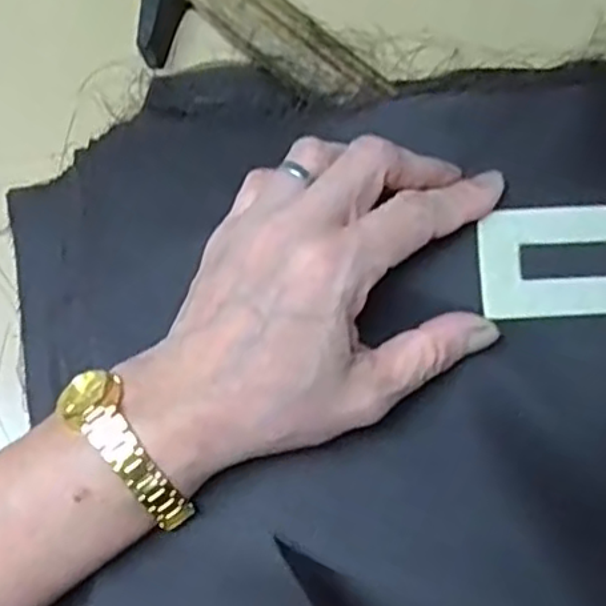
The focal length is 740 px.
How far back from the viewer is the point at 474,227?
0.294 meters

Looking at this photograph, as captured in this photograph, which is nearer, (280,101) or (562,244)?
(562,244)

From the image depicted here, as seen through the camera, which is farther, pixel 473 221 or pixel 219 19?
pixel 219 19

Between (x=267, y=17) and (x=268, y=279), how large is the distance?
168mm

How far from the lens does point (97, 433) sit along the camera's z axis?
0.840ft

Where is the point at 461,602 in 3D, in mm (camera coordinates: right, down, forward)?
(61, 116, 280)

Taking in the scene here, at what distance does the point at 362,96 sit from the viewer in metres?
0.345

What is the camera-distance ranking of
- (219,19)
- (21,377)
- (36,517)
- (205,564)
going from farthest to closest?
(219,19)
(21,377)
(205,564)
(36,517)

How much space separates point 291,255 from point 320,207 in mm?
23

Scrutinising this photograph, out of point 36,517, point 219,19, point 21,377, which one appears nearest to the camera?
point 36,517

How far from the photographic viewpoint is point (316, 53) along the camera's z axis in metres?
0.360

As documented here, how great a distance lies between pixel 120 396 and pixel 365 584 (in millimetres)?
117

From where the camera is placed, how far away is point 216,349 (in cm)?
25.9

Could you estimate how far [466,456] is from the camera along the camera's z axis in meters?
0.291

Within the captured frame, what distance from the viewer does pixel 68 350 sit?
31.7 cm

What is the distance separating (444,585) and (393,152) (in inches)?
6.45

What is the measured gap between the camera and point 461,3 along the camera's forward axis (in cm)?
40.9

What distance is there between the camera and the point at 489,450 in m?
0.292

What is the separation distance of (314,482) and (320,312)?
73 mm

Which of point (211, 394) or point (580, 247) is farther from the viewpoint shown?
point (580, 247)

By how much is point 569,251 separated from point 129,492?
188 mm

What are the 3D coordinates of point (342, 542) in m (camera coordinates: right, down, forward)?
(0.015, 0.093, 0.279)

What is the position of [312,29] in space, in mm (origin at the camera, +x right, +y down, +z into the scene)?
(3, -124, 361)
